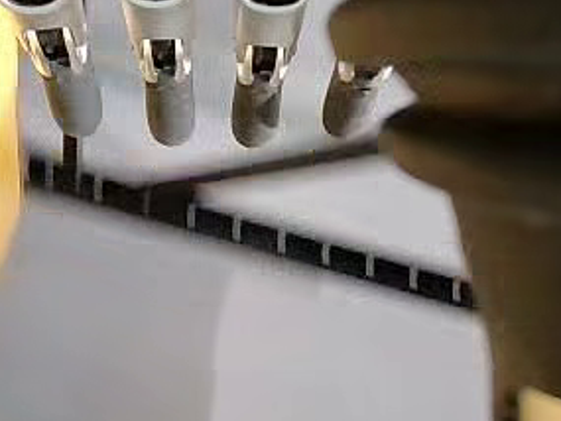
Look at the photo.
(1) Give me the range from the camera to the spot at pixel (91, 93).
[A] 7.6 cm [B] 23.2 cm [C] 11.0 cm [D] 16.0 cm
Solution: D
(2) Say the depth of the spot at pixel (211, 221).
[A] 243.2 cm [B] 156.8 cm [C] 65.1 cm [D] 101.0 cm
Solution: C
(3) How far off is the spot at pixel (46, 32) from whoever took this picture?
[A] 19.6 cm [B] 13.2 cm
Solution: B
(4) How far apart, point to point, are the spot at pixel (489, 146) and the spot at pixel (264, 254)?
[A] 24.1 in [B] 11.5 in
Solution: A
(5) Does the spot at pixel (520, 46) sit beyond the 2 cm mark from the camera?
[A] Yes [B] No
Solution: A
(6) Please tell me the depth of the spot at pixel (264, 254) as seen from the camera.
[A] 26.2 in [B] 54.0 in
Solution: A
